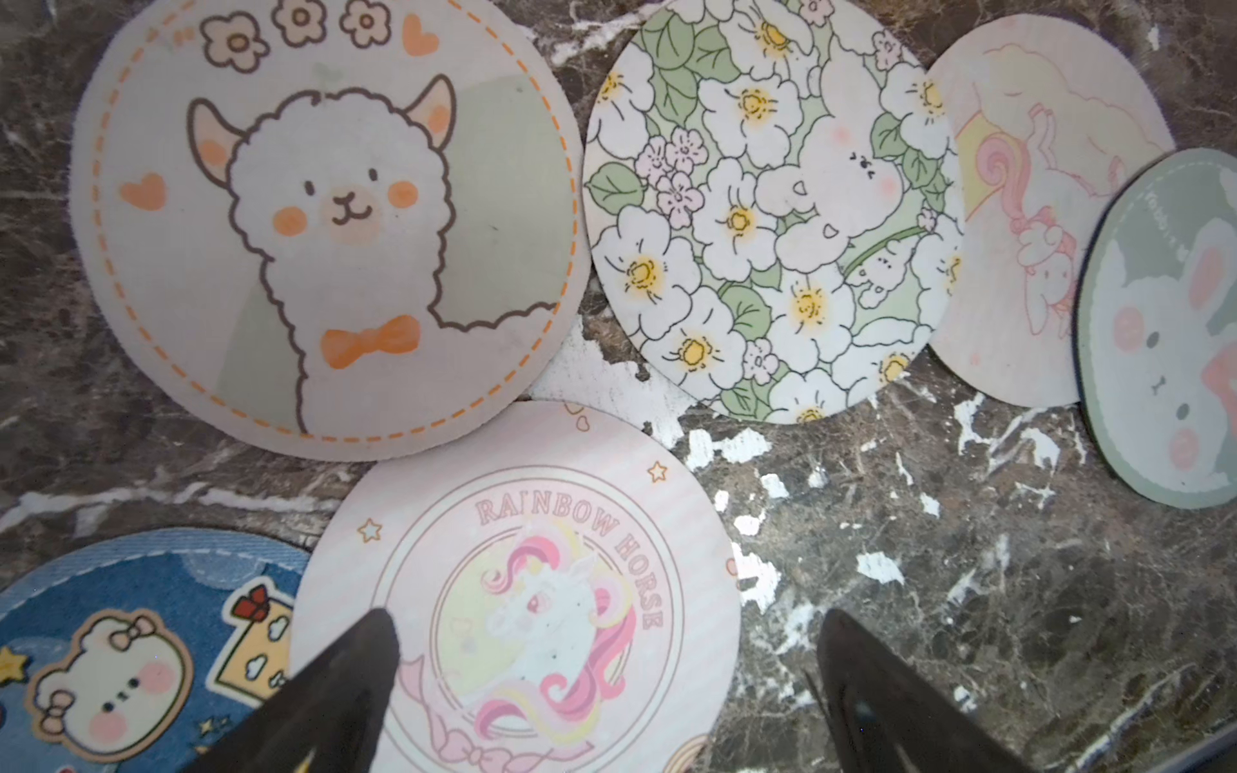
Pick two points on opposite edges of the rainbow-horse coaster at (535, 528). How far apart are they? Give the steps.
Actual size ≈ 17.3 cm
Edge pixels: (303, 587), (735, 587)
Size in the image = 735 - 303 = 432 px
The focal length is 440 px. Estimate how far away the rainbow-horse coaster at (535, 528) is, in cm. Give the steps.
Distance = focal length · actual size / size in the image = 440 · 17.3 / 432 = 17.6 cm
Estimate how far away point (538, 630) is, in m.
0.18
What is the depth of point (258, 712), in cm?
6.8
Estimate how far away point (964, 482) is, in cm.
21.4
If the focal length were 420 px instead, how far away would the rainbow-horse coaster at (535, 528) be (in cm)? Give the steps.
Distance = focal length · actual size / size in the image = 420 · 17.3 / 432 = 16.8 cm
